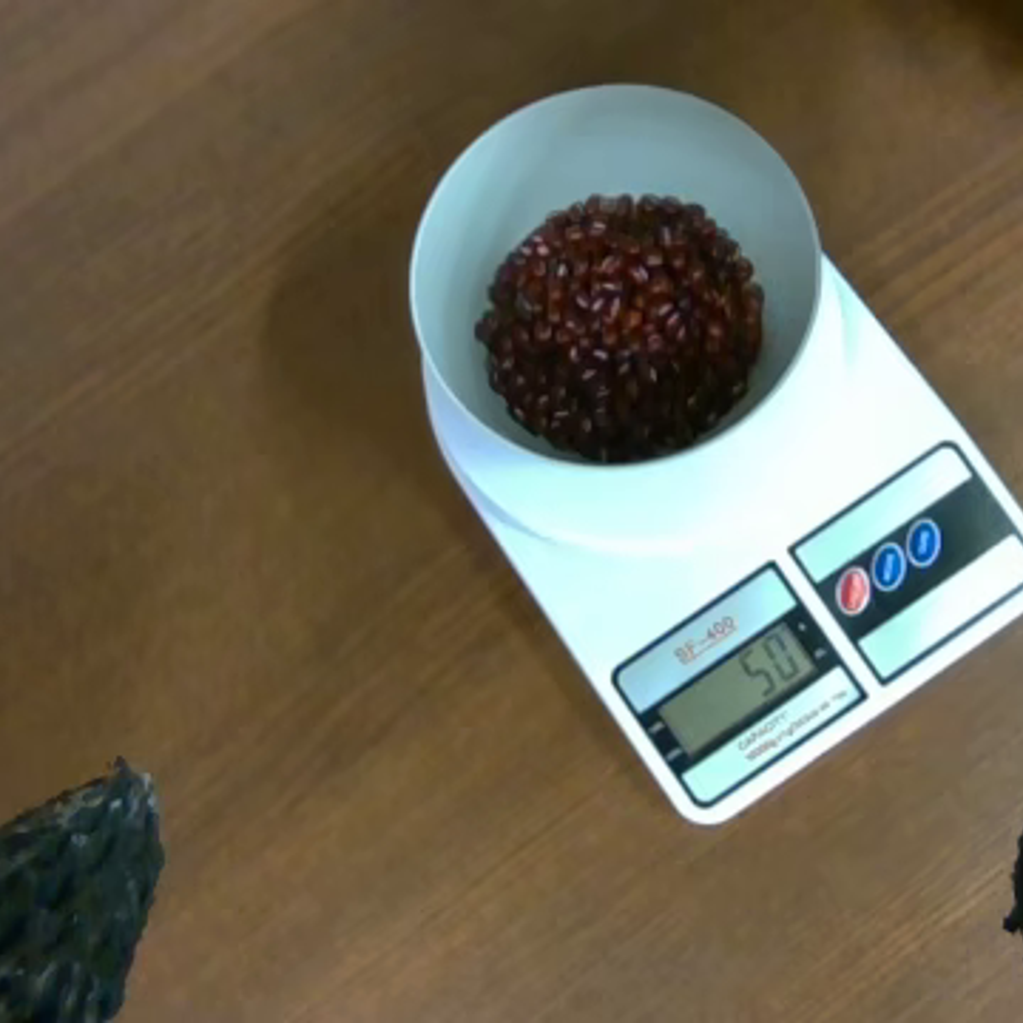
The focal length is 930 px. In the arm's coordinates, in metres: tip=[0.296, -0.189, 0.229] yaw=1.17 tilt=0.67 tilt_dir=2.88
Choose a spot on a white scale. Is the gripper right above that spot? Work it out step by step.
White scale: at (751, 640)
Where the gripper would land: (673, 749)
Error right in the image ≈ 0.027 m
Error up in the image ≈ 0.036 m
Image right, in the arm's axes = (cos(yaw), sin(yaw)) = (cos(1.17), sin(1.17)) = (0.390, 0.921)
Image up, in the arm's axes = (-sin(yaw), cos(yaw)) = (-0.921, 0.390)
Move = error right × image right + error up × image up = 0.027 × (0.390, 0.921) + 0.036 × (-0.921, 0.390) = (-0.023, 0.039) m
Target = tip + move = (0.296, -0.189) + (-0.023, 0.039) = (0.273, -0.150) m
Distance to move = √((-0.023)² + 0.039²) = 0.045 m
Lined up (within 0.02 m)? 0.045 ≥ 0.02, so no
